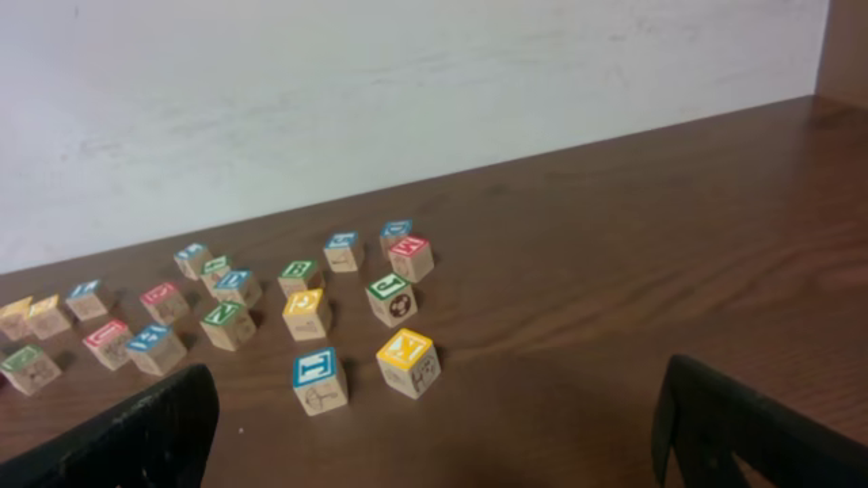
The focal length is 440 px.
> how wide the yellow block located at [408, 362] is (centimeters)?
approximately 4.4 cm
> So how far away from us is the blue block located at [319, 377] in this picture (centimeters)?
approximately 29.4 cm
